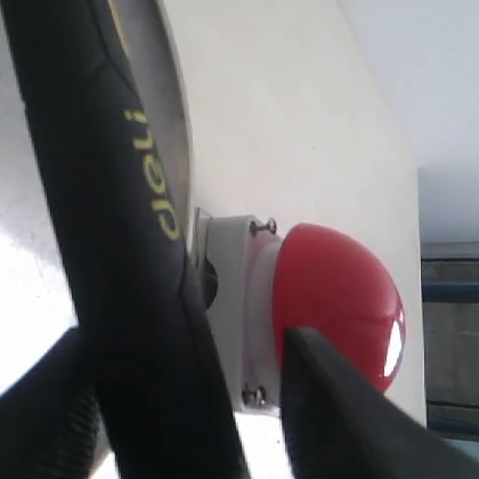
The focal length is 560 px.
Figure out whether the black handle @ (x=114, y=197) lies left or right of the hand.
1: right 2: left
2: left

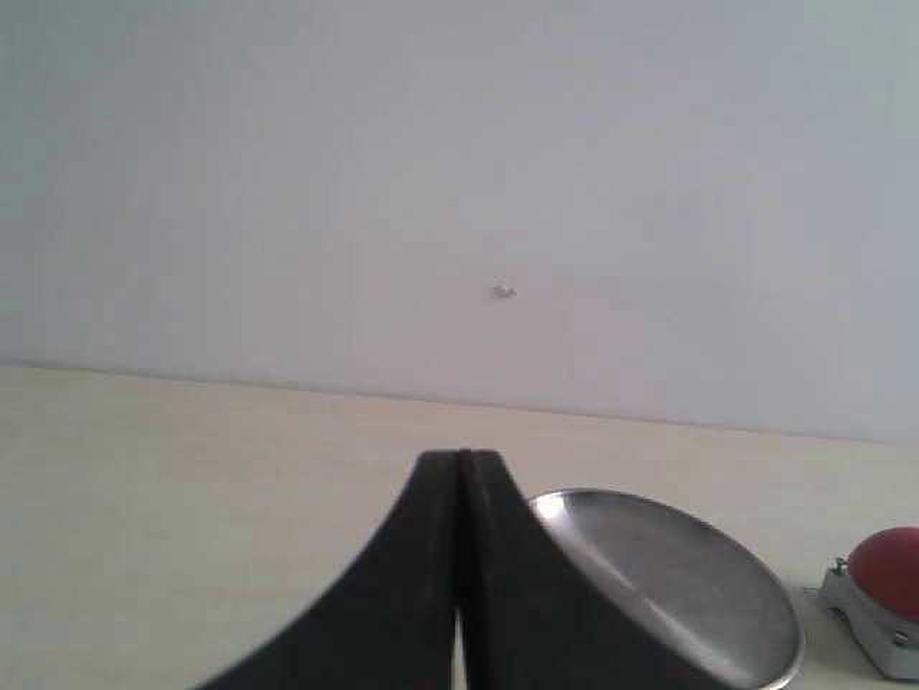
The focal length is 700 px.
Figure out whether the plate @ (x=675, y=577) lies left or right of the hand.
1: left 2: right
2: right

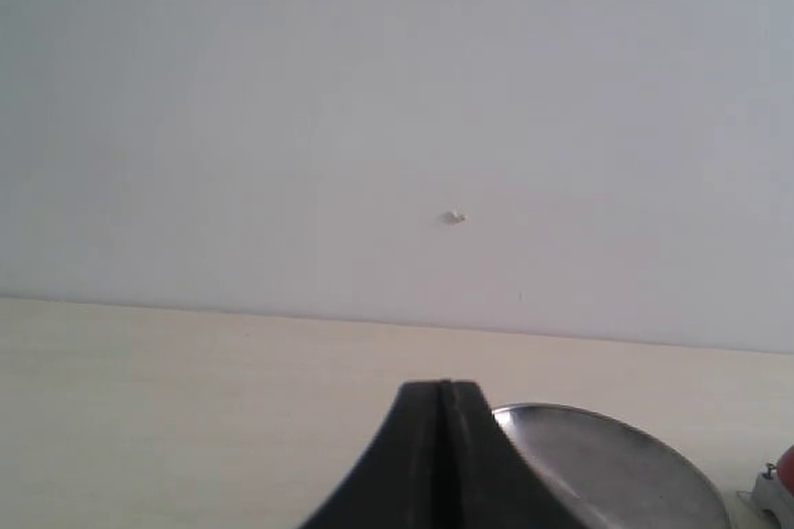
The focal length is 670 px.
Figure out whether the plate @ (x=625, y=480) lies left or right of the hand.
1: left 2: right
2: right

